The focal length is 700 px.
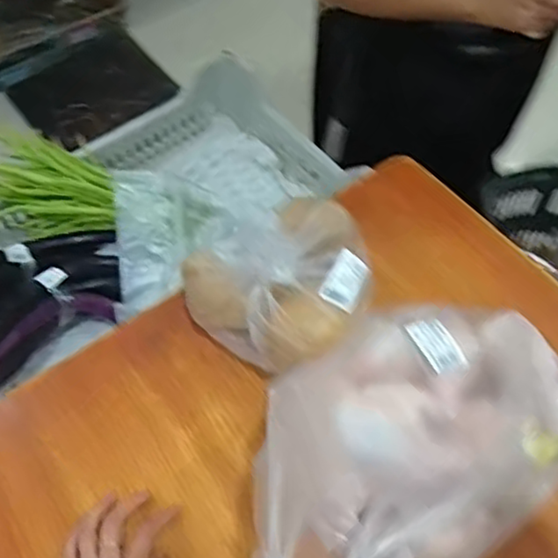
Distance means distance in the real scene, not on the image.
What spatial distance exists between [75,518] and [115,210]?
1.434 feet

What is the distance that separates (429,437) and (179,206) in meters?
0.486

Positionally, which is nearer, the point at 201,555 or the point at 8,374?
the point at 201,555

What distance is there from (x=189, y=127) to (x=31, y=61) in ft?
4.185

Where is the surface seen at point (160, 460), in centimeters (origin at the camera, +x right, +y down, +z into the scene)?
(-10.7, 16.1, 62.5)

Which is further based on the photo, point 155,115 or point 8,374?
point 155,115

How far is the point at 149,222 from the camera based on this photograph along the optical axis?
905 mm

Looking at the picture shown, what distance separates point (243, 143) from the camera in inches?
41.00

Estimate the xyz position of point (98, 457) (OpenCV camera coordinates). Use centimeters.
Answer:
(-16.1, 15.8, 62.0)

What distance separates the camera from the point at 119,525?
22.37 inches

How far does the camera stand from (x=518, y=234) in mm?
1544

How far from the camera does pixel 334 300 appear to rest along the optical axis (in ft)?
2.035

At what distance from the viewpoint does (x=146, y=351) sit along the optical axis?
661mm

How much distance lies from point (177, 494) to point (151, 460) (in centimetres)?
3.8

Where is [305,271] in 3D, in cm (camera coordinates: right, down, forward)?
(2.3, -0.7, 63.6)

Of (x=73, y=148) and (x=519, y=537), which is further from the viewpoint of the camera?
(x=73, y=148)

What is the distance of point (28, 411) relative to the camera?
2.038 feet

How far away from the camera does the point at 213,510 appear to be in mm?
602

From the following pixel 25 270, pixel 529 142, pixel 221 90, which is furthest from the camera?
pixel 529 142

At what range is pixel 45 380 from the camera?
2.099ft

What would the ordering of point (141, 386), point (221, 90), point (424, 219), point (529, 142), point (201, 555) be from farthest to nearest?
point (529, 142) > point (221, 90) > point (424, 219) > point (141, 386) > point (201, 555)

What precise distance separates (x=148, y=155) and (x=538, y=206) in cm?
85.4

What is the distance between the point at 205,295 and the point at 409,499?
24.6 cm
